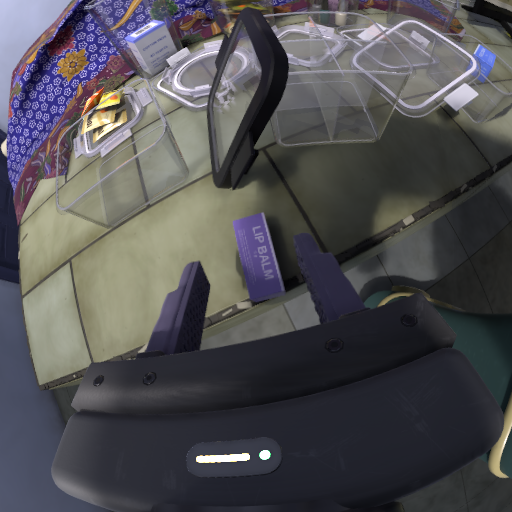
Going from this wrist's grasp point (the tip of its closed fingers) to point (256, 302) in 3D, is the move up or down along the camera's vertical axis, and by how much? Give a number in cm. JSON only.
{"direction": "down", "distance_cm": 3.6}

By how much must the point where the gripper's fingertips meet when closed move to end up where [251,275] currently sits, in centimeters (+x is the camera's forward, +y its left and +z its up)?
(3.3, 0.0, -1.1)

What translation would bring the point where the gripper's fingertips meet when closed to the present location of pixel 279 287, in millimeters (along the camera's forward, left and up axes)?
(28, -21, -19)

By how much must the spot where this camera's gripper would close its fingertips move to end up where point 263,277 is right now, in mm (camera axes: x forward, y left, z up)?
(31, -9, -12)

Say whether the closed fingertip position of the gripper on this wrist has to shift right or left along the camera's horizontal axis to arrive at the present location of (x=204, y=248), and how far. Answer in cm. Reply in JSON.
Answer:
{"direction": "left", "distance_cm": 4.3}

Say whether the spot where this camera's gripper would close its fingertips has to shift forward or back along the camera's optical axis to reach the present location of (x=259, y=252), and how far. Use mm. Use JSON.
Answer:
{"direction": "forward", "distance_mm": 37}

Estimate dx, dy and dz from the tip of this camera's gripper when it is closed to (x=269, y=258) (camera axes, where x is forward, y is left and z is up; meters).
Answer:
(0.034, -0.014, 0.002)

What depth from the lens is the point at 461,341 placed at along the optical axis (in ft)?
1.179

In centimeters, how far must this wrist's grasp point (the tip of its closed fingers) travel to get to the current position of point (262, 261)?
3.6

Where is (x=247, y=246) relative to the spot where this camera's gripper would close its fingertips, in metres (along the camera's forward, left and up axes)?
(0.039, 0.003, 0.011)

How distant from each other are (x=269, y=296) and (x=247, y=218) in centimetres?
6.3

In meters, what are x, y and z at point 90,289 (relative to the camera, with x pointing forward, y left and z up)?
(0.237, 0.184, -0.037)

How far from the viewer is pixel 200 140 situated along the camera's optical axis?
26.2 cm

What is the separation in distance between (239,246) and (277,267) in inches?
1.32

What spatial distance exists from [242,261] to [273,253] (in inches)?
0.95

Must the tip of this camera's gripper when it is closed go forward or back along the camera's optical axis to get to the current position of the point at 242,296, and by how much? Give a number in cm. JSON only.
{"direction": "forward", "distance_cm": 5.9}

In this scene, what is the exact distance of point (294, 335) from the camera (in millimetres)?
63

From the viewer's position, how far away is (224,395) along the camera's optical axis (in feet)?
0.170

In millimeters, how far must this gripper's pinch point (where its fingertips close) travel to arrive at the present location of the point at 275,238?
73

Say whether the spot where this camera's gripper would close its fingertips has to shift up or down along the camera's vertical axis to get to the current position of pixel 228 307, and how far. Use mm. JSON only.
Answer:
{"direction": "down", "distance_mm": 40}
